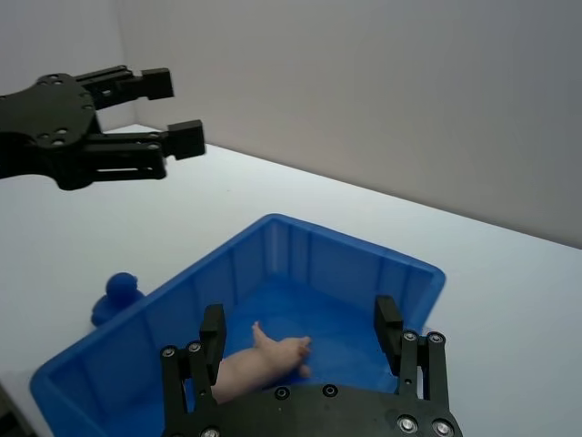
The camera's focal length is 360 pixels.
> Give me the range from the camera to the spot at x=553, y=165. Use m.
Estimated at 0.424 m.
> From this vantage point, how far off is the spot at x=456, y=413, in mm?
Estimated at 261 mm.
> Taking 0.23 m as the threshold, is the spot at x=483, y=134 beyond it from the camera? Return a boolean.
True
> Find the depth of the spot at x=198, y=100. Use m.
0.750 m or so.
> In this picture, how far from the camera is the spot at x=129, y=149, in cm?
The camera is 17.8 cm from the spot at x=129, y=149.
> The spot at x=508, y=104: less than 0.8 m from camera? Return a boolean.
True
